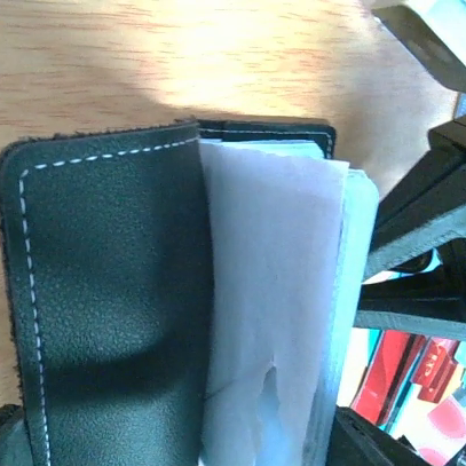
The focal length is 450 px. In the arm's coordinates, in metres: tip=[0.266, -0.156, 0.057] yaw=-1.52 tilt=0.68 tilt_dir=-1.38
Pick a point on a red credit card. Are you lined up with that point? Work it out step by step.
Red credit card: pixel (441, 348)
Going straight down, the gripper lands at: (136, 394)
Error right in the image ≈ 0.277 m
Error up in the image ≈ -0.100 m, ignoring height (the point only appears above the landing spot because of the viewpoint)
Image right, in the arm's axes = (cos(yaw), sin(yaw)) = (cos(-1.52), sin(-1.52)) = (0.051, -0.999)
Image up, in the arm's axes = (-sin(yaw), cos(yaw)) = (0.999, 0.051)
Move = error right · image right + error up · image up = 0.277 · (0.051, -0.999) + (-0.100) · (0.999, 0.051) = (-0.086, -0.282) m
Goal = tip + move = (0.266, -0.156) + (-0.086, -0.282) = (0.180, -0.438) m
Distance to move = √((-0.086)² + (-0.282)²) = 0.295 m
Lined up (within 0.02 m)? 0.295 ≥ 0.02, so no
